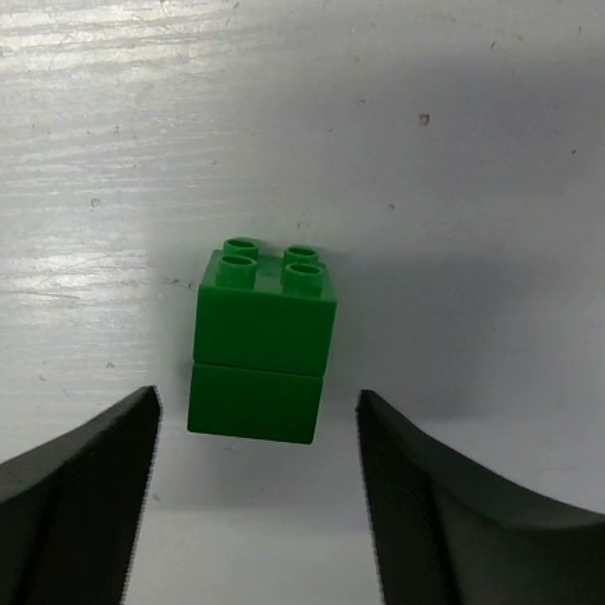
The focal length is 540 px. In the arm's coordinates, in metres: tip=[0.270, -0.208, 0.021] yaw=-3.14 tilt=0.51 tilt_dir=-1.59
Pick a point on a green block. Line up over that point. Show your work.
Green block: pixel (234, 401)
Spot straight below the gripper: (255, 399)
Error right in the image ≈ -0.005 m
Error up in the image ≈ 0.009 m
Image right, in the arm's axes = (cos(yaw), sin(yaw)) = (cos(-3.14), sin(-3.14)) = (-1.000, -0.002)
Image up, in the arm's axes = (-sin(yaw), cos(yaw)) = (0.002, -1.000)
Move = error right · image right + error up · image up = -0.005 · (-1.000, -0.002) + 0.009 · (0.002, -1.000) = (0.005, -0.009) m
New position = tip + move = (0.270, -0.208) + (0.005, -0.009) = (0.275, -0.217) m
Length of the move = √(0.005² + (-0.009)²) = 0.010 m
Lined up before moving (within 0.02 m)? 0.010 < 0.02, so yes
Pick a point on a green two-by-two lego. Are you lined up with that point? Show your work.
Green two-by-two lego: pixel (265, 307)
Spot straight below the gripper: (255, 399)
Error right in the image ≈ 0.003 m
Error up in the image ≈ 0.032 m
Image right, in the arm's axes = (cos(yaw), sin(yaw)) = (cos(-3.14), sin(-3.14)) = (-1.000, -0.002)
Image up, in the arm's axes = (-sin(yaw), cos(yaw)) = (0.002, -1.000)
Move = error right · image right + error up · image up = 0.003 · (-1.000, -0.002) + 0.032 · (0.002, -1.000) = (-0.003, -0.032) m
New position = tip + move = (0.270, -0.208) + (-0.003, -0.032) = (0.267, -0.240) m
Length of the move = √((-0.003)² + (-0.032)²) = 0.032 m
Lined up (within 0.02 m)? 0.032 ≥ 0.02, so no
